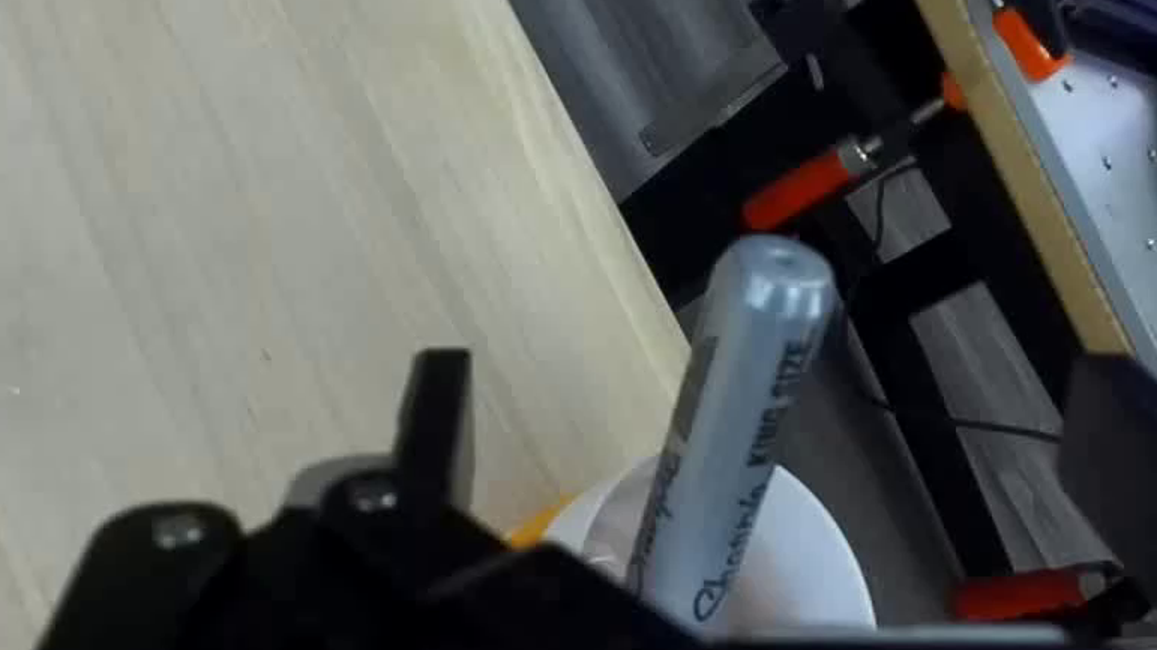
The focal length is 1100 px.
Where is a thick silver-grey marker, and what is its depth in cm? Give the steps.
Pixel: (770, 308)
Edges: (674, 409), (775, 447)
Apparent span = sqrt((775 - 674)^2 + (447 - 409)^2) = 108 px
Actual span ≈ 1.9 cm
Distance from the camera = focal length * actual span / apparent span = 1100 * 1.9 / 108 = 19.4 cm
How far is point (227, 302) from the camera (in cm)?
27.1
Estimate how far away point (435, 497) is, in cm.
11.6
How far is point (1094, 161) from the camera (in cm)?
48.1
